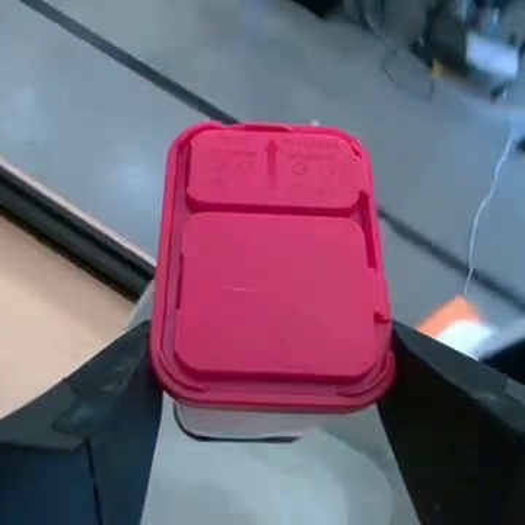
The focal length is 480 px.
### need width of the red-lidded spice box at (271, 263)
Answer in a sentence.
To grasp the red-lidded spice box at (271, 263), the gripper must open about 0.044 m.

